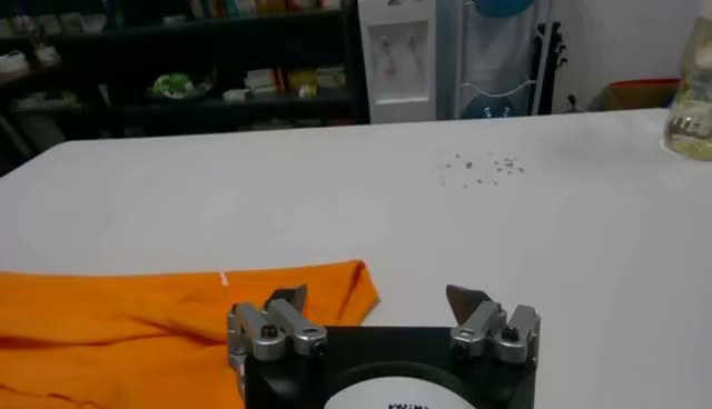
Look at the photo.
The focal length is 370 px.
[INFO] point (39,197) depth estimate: 0.61 m
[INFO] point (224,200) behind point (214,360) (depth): 0.22 m
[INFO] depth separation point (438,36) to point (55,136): 0.73 m
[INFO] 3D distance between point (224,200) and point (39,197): 0.35 m
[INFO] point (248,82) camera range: 1.92 m
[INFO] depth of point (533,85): 1.57 m
